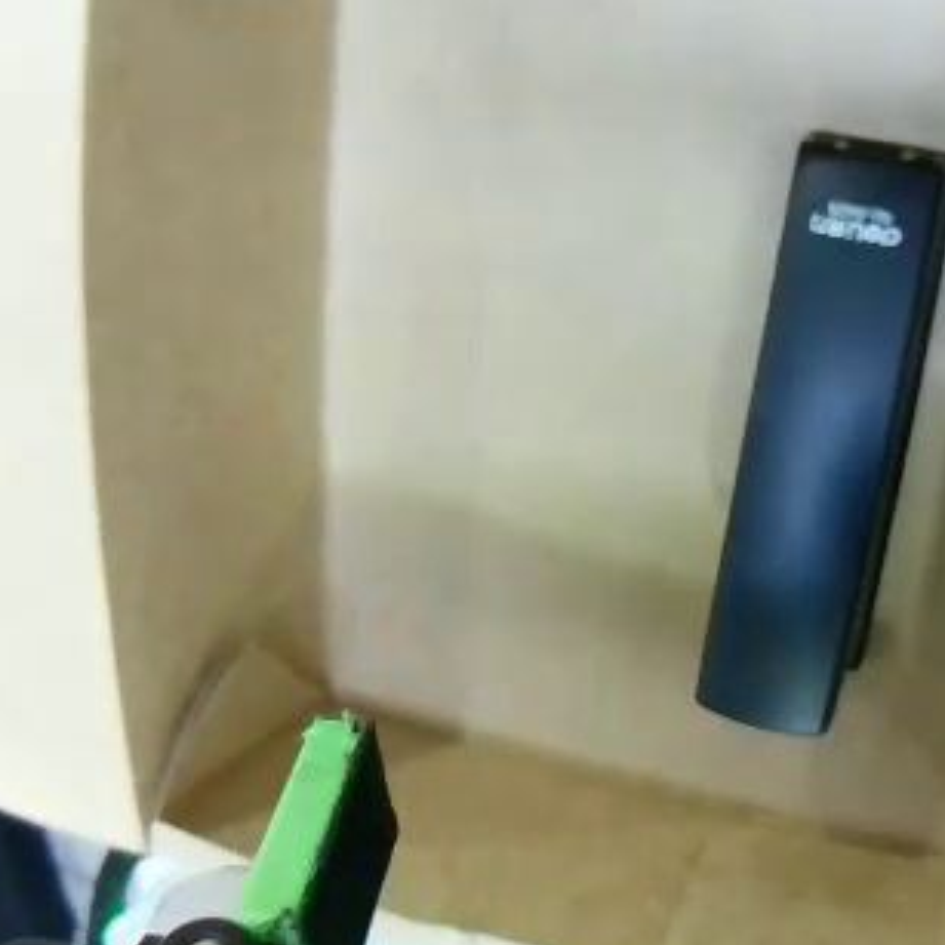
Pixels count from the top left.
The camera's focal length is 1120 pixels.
Question: For my lab report, what is the width of the black stapler near (829,441) (millimetres)?
Answer: 31 mm

Question: Please tell me whether the box near (223,472) or the black stapler near (829,441) is farther from the camera.
Answer: the box

Question: Say how far the black stapler near (829,441) is from the box near (223,472). (Unit: millimetres)
Answer: 138 mm

Question: Estimate the physical length of the black stapler near (829,441) from the picture. (Unit: millimetres)
Answer: 119 mm

